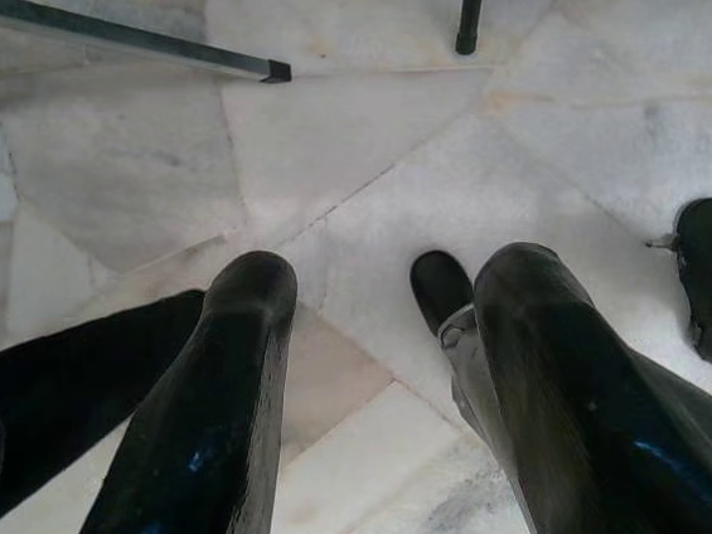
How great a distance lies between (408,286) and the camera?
0.609 metres

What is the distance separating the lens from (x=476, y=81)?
58.3 centimetres

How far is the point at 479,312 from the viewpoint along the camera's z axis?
0.104 metres

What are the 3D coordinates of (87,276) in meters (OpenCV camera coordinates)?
(-0.350, 0.012, 0.648)

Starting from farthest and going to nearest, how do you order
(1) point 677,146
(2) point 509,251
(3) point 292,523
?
1. (3) point 292,523
2. (1) point 677,146
3. (2) point 509,251

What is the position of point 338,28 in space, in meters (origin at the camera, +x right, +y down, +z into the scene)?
(-0.021, -0.285, 0.594)

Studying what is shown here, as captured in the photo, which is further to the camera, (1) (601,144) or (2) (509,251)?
(1) (601,144)

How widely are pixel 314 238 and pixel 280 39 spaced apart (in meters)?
0.245

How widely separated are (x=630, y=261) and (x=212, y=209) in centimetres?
50.2

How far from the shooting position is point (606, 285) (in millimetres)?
589

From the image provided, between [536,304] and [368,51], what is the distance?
22.66 inches

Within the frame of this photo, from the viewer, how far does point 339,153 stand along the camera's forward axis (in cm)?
60.4

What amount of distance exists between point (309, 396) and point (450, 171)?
32.3 centimetres

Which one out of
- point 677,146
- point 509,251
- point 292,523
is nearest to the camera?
point 509,251

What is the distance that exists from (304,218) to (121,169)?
0.244m

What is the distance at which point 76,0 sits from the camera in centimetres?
62.2

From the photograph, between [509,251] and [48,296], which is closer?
[509,251]

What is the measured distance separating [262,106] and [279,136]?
4.2 centimetres

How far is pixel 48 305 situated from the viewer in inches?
25.88

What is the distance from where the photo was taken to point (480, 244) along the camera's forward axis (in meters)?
0.598

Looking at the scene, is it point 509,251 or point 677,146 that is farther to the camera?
point 677,146

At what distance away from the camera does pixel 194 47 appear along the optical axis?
0.492 meters

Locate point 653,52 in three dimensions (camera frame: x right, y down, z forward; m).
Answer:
(0.336, -0.243, 0.565)
